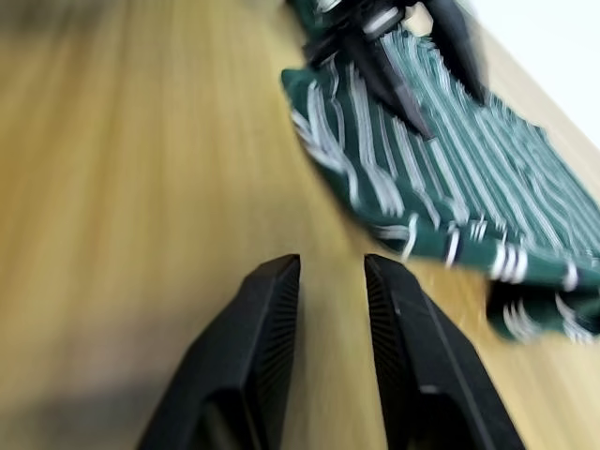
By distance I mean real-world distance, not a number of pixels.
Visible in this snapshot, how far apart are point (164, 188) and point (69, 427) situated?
8.7 cm

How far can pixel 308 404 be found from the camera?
97 millimetres

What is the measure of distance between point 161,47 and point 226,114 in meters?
0.060

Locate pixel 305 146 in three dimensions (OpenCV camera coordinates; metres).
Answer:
(0.001, -0.057, 0.172)

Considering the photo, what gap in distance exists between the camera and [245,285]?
7.5 cm

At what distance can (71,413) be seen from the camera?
0.254 ft

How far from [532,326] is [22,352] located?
8.75 inches

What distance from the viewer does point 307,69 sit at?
212mm

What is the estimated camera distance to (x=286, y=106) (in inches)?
7.34

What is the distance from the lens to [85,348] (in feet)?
0.279

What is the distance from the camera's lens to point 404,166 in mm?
196

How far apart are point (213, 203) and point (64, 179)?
5.5 cm

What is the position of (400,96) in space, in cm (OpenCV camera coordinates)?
(6.3, -9.3, 18.4)

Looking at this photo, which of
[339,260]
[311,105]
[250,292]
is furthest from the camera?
[311,105]

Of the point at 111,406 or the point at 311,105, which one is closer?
the point at 111,406

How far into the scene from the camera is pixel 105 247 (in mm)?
101

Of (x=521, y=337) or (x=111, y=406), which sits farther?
(x=521, y=337)

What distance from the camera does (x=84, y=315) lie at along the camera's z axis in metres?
0.089

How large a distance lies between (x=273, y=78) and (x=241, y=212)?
0.119m

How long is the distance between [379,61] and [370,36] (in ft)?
0.057

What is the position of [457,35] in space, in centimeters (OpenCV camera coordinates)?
(9.1, -12.2, 16.8)

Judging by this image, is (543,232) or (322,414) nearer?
(322,414)

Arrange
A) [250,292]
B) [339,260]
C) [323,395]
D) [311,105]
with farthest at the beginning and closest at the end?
[311,105] → [339,260] → [323,395] → [250,292]
